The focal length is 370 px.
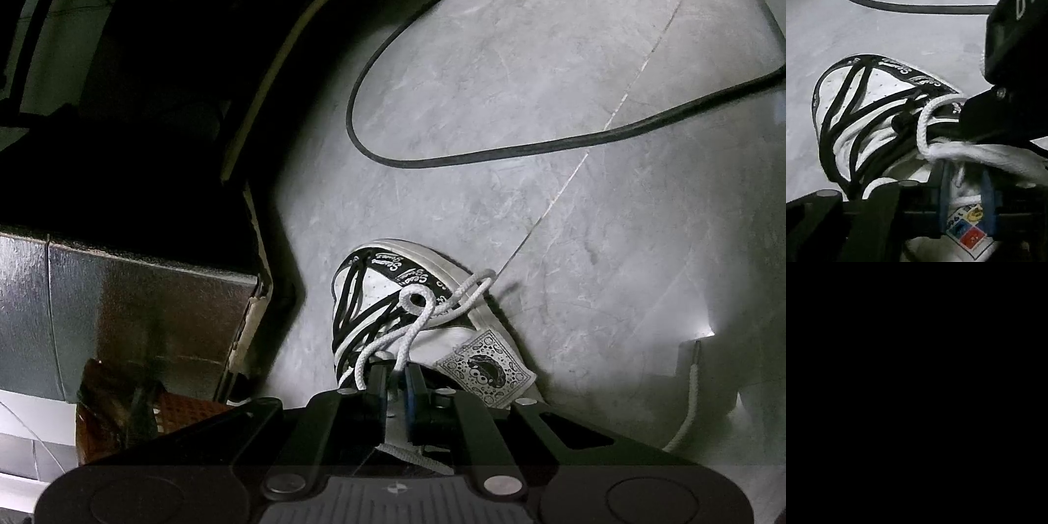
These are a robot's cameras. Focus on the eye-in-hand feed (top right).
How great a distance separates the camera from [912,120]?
0.193 meters

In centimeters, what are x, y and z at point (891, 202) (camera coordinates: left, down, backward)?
(0.7, 1.9, -9.6)

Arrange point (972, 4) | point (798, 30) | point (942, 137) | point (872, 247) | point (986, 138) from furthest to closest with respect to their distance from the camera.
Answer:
point (798, 30)
point (972, 4)
point (942, 137)
point (986, 138)
point (872, 247)

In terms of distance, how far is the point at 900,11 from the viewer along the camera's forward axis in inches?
14.23

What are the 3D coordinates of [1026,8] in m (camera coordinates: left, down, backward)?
(-0.023, -0.025, -0.072)

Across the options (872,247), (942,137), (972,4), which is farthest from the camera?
(972,4)

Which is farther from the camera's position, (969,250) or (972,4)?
(972,4)

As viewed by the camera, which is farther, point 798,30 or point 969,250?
point 798,30

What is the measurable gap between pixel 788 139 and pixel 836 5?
16.9cm

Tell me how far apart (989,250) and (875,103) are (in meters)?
0.123

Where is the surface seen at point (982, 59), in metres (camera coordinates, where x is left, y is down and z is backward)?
(-0.055, -0.060, -0.302)

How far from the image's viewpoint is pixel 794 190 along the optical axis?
30.7 cm

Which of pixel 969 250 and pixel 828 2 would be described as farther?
pixel 828 2

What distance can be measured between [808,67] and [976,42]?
0.579ft

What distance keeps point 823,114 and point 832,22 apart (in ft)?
0.577

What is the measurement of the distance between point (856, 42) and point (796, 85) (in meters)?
0.077

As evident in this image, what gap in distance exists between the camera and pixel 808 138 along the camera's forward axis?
32.7 centimetres

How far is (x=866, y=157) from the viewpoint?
0.647ft

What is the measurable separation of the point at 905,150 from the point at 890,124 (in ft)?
0.092

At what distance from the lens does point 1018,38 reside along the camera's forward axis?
7.7 cm

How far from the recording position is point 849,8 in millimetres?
392

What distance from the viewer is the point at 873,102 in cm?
24.2

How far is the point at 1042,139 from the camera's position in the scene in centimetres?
25.2
